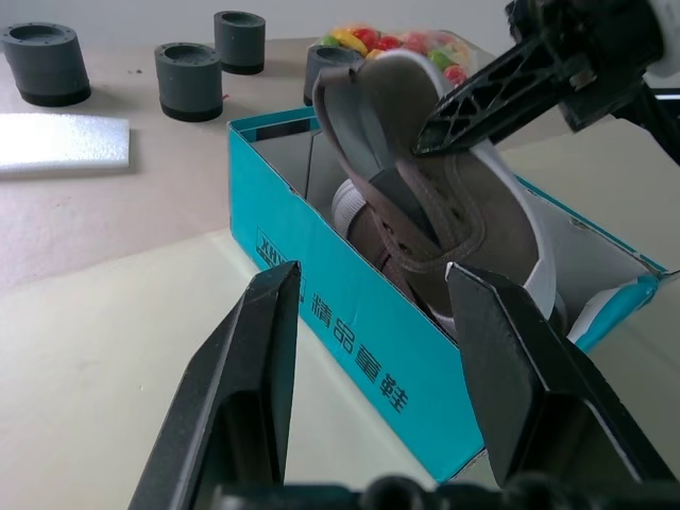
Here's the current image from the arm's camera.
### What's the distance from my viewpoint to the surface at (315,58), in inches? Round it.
Somewhere near 19 in.

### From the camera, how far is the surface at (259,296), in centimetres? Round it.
8 cm.

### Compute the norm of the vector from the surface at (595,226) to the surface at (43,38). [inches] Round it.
~20 in

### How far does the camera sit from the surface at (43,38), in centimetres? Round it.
41 cm or so.

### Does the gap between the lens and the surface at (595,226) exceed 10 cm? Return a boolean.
True

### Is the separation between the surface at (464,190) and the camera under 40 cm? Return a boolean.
True

